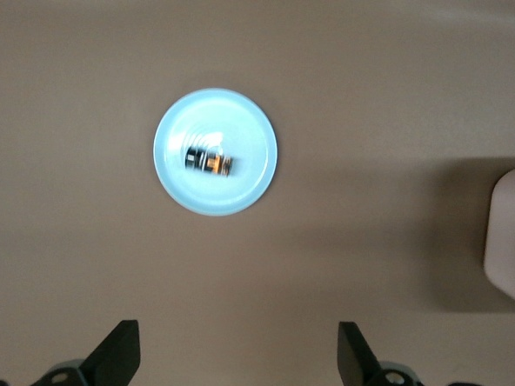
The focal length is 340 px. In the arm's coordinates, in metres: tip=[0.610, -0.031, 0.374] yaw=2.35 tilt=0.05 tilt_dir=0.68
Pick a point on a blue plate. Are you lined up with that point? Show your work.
Blue plate: pixel (217, 121)
Where the gripper would land: (255, 219)
Gap right in the picture ≈ -0.053 m
Gap up in the picture ≈ 0.153 m
Picture right, in the arm's axes = (cos(yaw), sin(yaw)) = (cos(2.35), sin(2.35)) = (-0.703, 0.711)
Picture up, in the arm's axes = (-sin(yaw), cos(yaw)) = (-0.711, -0.703)
Move = gap right × picture right + gap up × picture up = -0.053 × (-0.703, 0.711) + 0.153 × (-0.711, -0.703) = (-0.072, -0.145) m
Target = tip + move = (0.610, -0.031) + (-0.072, -0.145) = (0.538, -0.176) m
Distance to move = √((-0.072)² + (-0.145)²) = 0.162 m
Lined up (within 0.02 m)? 0.162 ≥ 0.02, so no
